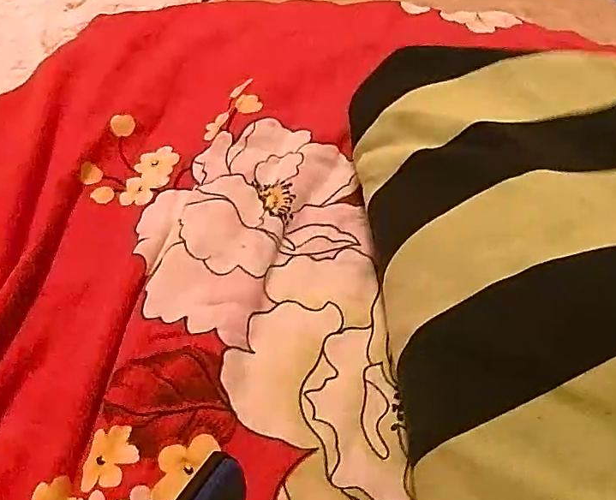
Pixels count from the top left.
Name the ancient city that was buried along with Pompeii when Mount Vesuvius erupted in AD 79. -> Herculaneum was buried along with Pompeii in the eruption of AD 79.
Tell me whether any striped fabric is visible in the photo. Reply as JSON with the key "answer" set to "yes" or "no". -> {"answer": "yes"}
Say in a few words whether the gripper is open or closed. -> Can't tell from this view
How far away does the surface at (86, 110) sit from the point where this was shot in centimeters? -> 31.9 cm
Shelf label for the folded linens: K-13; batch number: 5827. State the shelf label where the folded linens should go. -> The folded linens should go on the shelf labelled K-13.
Of the surface at (209, 227) and the surface at (185, 439), which one is farther from the camera? -> The surface at (209, 227)
Looking at this photo, is the surface at (310, 63) farther from the camera than the red floral bedspread seen at (43, 252)? -> Yep
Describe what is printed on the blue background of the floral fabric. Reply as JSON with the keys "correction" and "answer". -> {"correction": "The floral fabric's background is red, not blue.", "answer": "Large pale pink and cream flowers, small yellow blossoms and a dark red leaf are printed on it."}
How far away does the surface at (534, 378) sit from the point where this was shot in centimeters? -> 14.3 cm
